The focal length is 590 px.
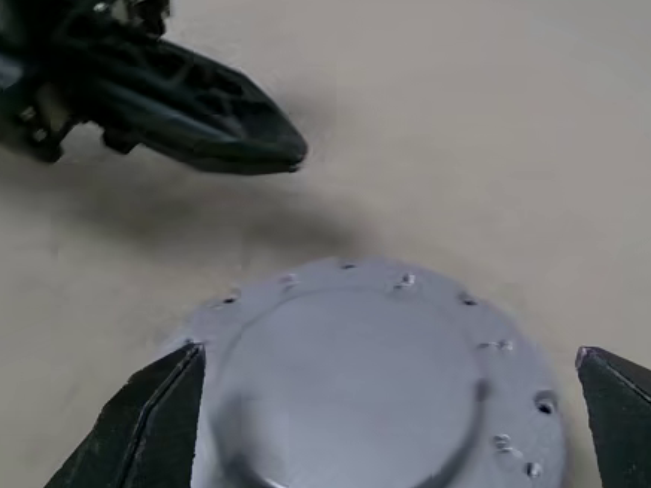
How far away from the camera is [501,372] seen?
4.79 inches

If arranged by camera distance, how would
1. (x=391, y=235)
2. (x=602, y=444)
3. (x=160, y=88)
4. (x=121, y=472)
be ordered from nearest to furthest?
1. (x=121, y=472)
2. (x=602, y=444)
3. (x=160, y=88)
4. (x=391, y=235)

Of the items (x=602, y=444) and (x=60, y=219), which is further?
(x=60, y=219)

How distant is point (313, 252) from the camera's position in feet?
0.651

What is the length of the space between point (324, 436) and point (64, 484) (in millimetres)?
52

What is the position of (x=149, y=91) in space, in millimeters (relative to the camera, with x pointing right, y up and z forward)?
(-46, 40, 157)

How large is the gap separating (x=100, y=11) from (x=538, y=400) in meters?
0.144

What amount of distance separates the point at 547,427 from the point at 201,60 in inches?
5.03

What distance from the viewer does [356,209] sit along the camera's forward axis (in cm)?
21.0

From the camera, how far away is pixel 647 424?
0.257 ft

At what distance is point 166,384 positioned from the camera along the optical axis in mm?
85

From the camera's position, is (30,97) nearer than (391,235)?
Yes

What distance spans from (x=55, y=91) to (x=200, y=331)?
8.6 cm

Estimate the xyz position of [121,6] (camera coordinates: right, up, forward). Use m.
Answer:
(-0.055, 0.065, 0.163)

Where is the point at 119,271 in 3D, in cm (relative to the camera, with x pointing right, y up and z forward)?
(-7.0, -0.9, 20.0)

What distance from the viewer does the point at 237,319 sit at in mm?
122

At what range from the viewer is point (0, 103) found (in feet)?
0.513

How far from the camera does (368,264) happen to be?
14.8 cm

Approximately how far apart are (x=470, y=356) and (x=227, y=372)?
4.9 cm

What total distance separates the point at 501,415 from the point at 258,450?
0.158 ft

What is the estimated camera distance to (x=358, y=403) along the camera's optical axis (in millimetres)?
112

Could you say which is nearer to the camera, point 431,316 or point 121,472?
point 121,472

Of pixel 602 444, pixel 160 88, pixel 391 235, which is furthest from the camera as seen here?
pixel 391 235
